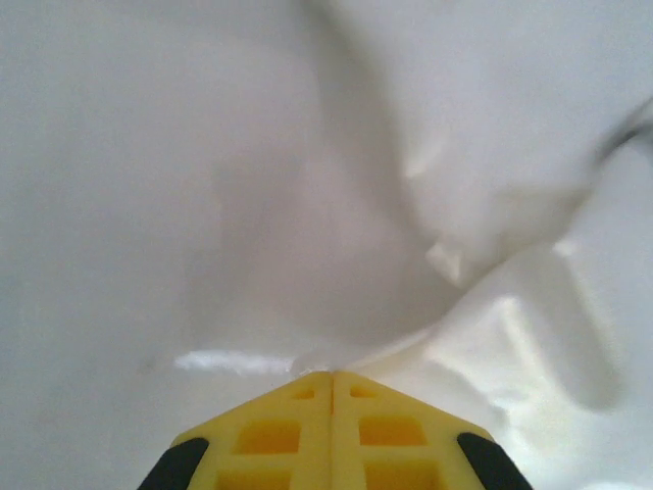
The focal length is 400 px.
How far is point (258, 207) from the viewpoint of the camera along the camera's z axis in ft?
0.45

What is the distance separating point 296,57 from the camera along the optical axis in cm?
13.1

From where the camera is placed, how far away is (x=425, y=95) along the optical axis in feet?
0.46

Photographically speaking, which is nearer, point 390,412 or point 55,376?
point 390,412

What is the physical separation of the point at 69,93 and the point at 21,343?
0.269ft

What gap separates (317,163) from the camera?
0.450 ft

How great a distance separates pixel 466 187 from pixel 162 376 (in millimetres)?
125

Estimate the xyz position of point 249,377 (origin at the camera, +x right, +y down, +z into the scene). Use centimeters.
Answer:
(-2.8, 4.8, 14.4)

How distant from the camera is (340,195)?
140 mm

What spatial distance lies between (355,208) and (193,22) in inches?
3.10

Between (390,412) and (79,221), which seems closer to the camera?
(390,412)

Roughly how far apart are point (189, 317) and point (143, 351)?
1.9 cm

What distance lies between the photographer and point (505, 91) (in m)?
0.14

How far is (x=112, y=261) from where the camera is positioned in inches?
5.15

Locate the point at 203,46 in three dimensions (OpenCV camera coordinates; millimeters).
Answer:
(-39, -63, 126)

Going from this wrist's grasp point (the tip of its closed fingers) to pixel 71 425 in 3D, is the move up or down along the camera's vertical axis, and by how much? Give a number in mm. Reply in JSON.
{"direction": "down", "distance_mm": 27}

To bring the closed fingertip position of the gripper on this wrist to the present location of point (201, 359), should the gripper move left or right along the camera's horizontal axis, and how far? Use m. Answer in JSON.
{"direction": "left", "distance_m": 0.046}

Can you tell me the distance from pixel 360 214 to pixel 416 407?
3.16 inches

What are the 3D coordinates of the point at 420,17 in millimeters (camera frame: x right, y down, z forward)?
(32, -77, 136)

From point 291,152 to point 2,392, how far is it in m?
0.12

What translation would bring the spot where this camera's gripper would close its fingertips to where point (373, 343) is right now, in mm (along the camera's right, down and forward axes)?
(16, 2, 56)

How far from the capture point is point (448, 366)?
0.13 metres

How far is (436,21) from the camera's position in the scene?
0.447 feet

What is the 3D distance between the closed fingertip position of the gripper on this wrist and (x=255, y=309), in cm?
5.6

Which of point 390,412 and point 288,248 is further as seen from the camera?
point 288,248
